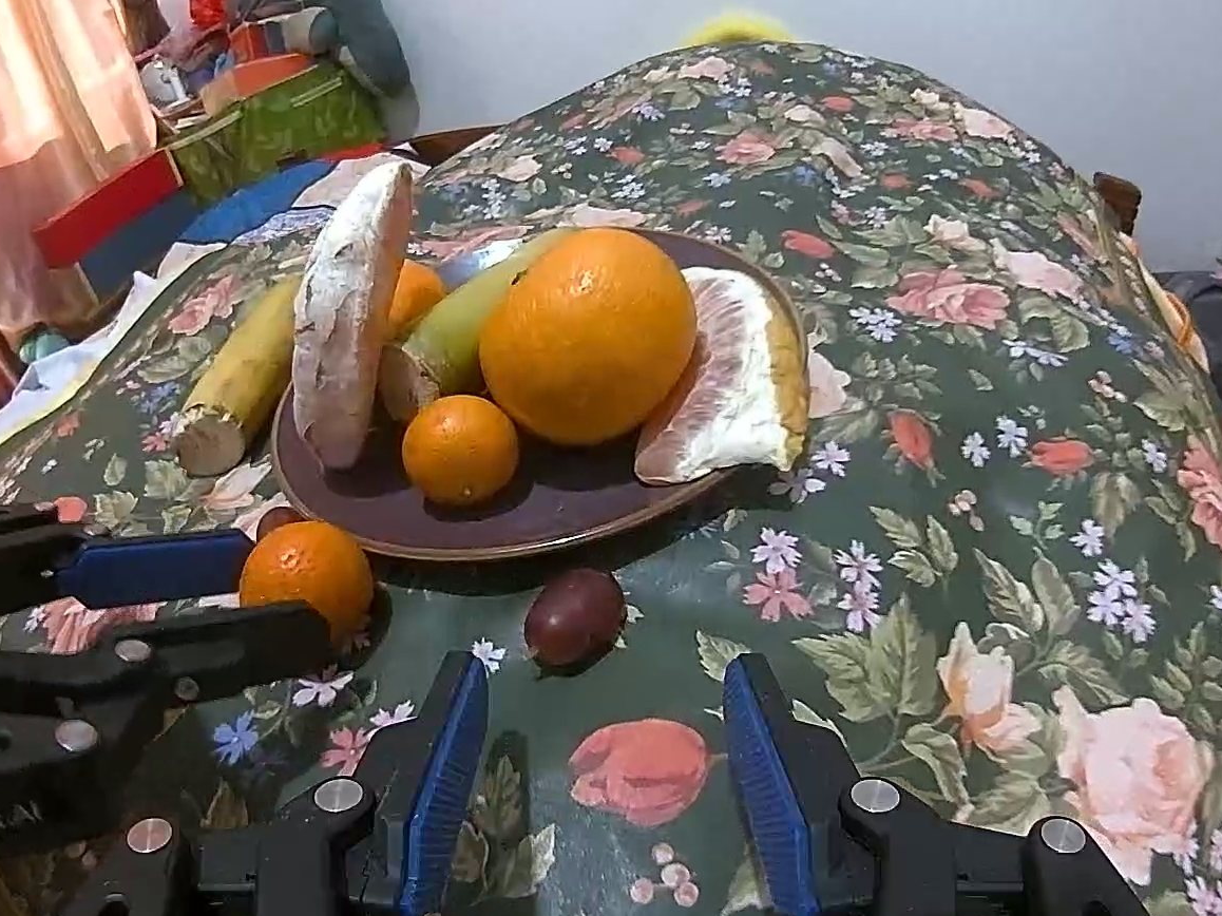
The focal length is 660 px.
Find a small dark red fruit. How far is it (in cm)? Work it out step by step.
Location: (575, 616)
Endpoints: (526, 643), (622, 591)
Size in pixels = √((622 - 526)² + (643 - 591)²) = 109 px
Physical size ≈ 2.6 cm
Depth = focal length × physical size / size in pixels = 660 × 2.6 / 109 = 15.7 cm
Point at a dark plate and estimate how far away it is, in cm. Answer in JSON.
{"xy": [569, 497], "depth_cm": 19.2}
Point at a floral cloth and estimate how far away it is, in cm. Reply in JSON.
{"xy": [1015, 569], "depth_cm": 17.1}
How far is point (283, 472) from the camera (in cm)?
20.1
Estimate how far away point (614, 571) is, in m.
0.170
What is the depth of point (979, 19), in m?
0.861
